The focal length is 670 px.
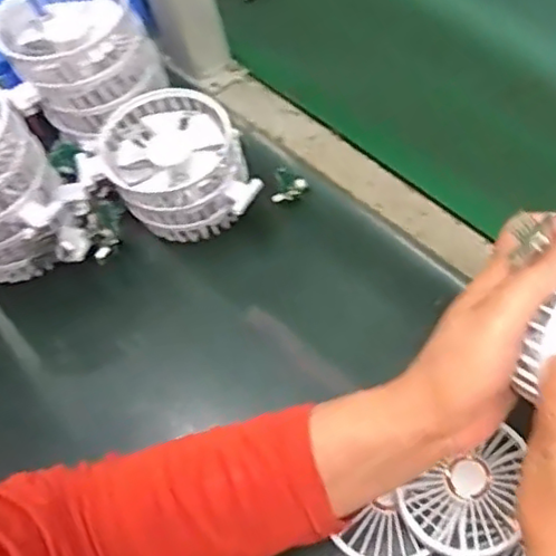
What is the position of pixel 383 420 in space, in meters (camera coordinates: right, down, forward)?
(0.054, 0.071, 0.334)

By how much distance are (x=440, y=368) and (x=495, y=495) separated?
0.425 ft

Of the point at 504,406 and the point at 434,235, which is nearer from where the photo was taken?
the point at 504,406

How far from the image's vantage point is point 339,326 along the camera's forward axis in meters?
0.512

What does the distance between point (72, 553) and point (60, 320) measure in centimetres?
22.5

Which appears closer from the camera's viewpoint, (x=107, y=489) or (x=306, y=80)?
(x=107, y=489)

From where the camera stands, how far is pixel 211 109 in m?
0.523

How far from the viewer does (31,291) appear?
55.7cm

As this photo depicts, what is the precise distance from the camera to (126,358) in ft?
1.770

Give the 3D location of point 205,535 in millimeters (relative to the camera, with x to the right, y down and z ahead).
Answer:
(-32, 131, 368)

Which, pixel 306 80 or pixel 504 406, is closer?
pixel 504 406

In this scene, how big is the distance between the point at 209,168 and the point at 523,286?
0.268 m

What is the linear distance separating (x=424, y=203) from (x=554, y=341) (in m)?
0.244

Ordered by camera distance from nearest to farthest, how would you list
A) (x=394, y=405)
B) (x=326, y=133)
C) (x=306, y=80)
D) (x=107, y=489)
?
1. (x=394, y=405)
2. (x=107, y=489)
3. (x=326, y=133)
4. (x=306, y=80)

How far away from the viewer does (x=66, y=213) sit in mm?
535

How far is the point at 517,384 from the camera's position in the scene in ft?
1.062

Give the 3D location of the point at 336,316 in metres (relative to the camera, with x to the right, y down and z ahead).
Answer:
(0.048, 0.029, 0.516)

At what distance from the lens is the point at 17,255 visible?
0.525 m

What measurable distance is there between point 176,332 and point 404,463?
248 millimetres

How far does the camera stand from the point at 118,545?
361mm

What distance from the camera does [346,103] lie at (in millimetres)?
646

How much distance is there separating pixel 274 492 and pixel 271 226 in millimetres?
245

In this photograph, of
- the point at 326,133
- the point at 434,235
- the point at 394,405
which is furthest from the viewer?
the point at 326,133
